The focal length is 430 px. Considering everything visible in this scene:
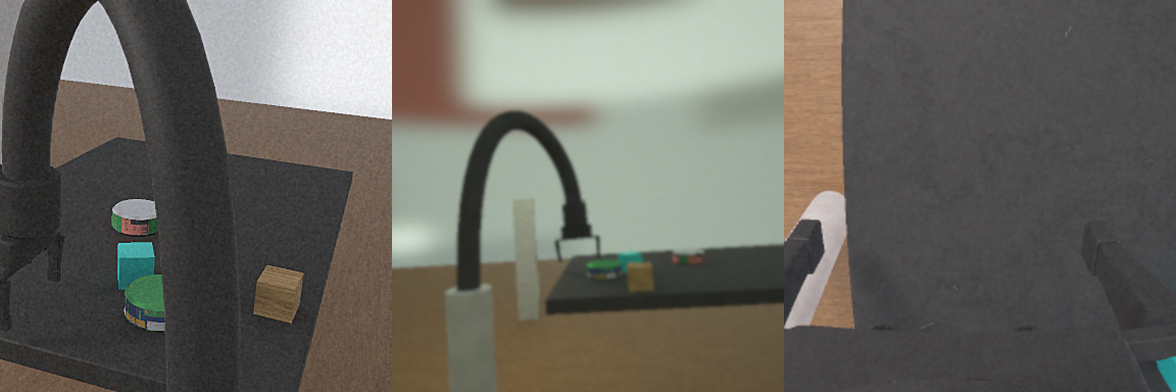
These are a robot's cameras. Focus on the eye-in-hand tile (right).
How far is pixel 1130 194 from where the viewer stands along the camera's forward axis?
190 mm

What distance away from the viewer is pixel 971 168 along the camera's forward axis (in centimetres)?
17.8

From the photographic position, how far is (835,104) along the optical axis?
2.457 feet

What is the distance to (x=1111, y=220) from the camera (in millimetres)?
194

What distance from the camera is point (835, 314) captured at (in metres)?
0.917

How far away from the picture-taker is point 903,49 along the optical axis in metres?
0.158
